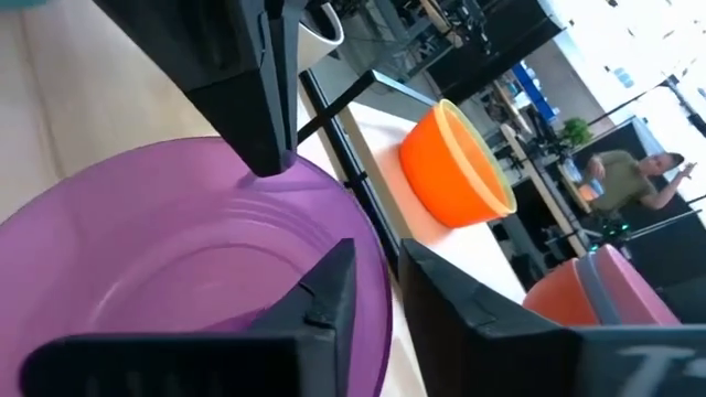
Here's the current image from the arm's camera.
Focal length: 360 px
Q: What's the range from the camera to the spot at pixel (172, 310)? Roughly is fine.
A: approx. 11 cm
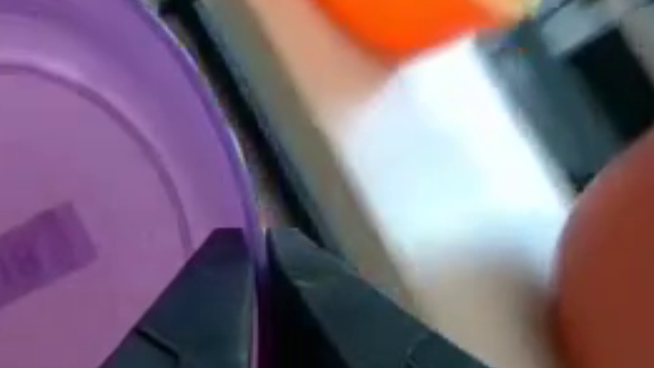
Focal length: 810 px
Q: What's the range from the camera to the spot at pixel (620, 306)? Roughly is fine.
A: approx. 27 cm
